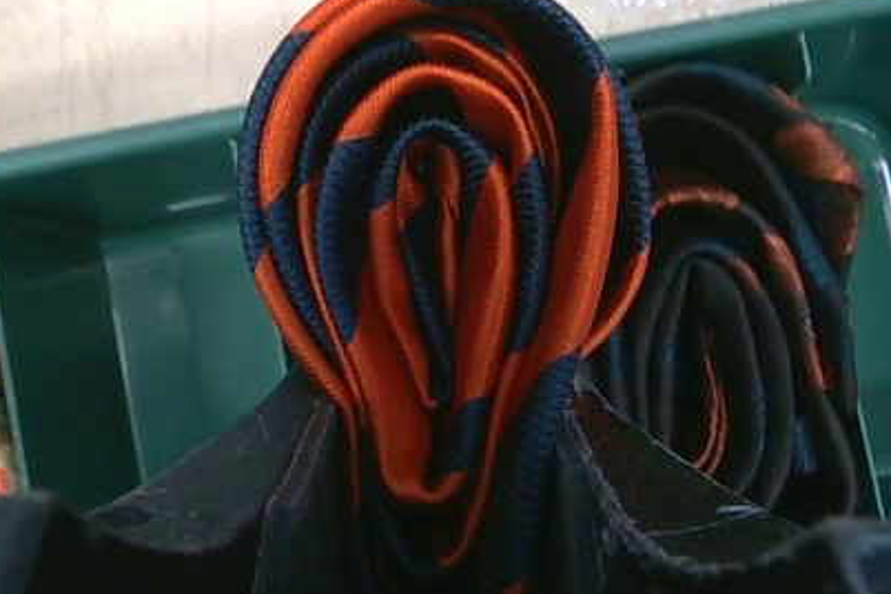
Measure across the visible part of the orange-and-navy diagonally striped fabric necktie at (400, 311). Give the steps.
Physical span ≈ 4.2 cm
Opposite edges: (251, 267), (580, 365)
Span in the image = sqrt((580 - 251)^2 + (365 - 267)^2) = 343 px
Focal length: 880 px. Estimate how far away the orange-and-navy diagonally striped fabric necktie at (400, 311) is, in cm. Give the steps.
Depth = focal length * physical span / span in the image = 880 * 4.2 / 343 = 10.8 cm
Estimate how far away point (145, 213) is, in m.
0.238
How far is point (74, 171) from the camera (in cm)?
18.8
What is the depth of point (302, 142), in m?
0.106
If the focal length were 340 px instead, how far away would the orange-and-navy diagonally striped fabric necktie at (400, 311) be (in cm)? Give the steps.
Depth = focal length * physical span / span in the image = 340 * 4.2 / 343 = 4.2 cm
